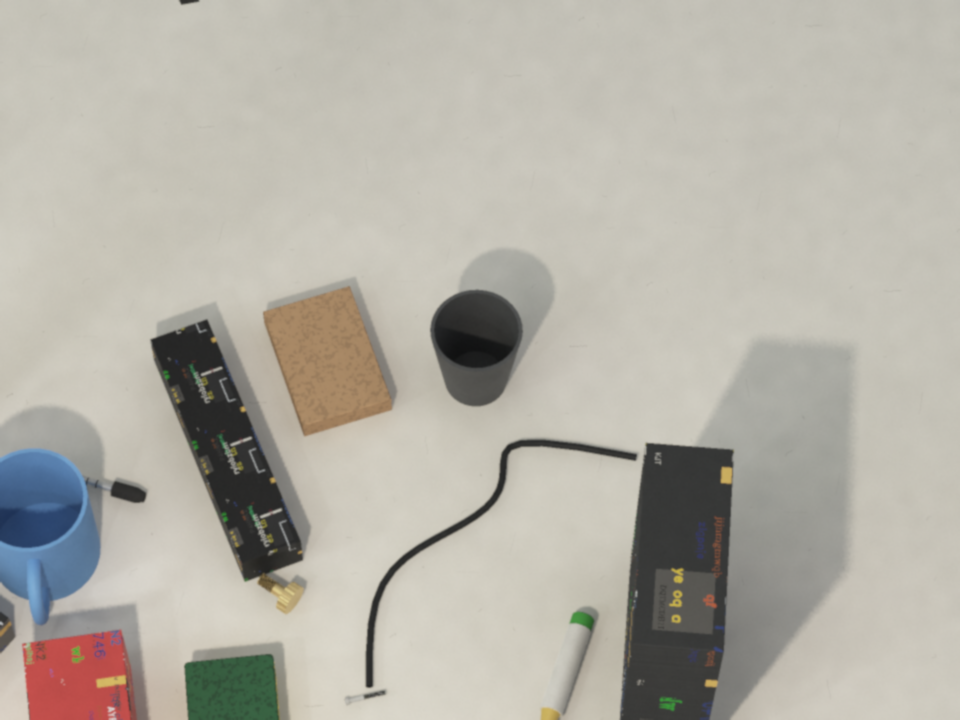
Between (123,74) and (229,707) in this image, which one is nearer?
(229,707)

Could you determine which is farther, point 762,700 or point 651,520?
point 762,700

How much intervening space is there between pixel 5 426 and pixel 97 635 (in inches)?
9.23

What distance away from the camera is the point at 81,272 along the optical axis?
7.916 feet

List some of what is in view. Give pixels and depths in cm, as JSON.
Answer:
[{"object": "bolt", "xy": [282, 592], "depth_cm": 226.4}]

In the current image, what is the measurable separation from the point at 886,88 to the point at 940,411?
0.296 m

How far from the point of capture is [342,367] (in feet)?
7.721

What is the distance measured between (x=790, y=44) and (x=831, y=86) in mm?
52

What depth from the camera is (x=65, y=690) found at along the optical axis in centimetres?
217.3

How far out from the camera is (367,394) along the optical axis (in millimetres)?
2343

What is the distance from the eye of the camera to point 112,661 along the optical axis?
218.3 cm

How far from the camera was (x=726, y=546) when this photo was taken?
208.6cm

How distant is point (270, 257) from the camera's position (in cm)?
242.0

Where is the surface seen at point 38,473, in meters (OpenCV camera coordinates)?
(-0.329, 0.085, 2.270)

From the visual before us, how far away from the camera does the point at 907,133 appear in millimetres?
2477

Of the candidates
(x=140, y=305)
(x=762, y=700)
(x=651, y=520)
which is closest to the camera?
(x=651, y=520)

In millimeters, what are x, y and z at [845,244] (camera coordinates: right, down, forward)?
(292, -92, 2430)

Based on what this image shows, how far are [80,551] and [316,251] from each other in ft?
1.094
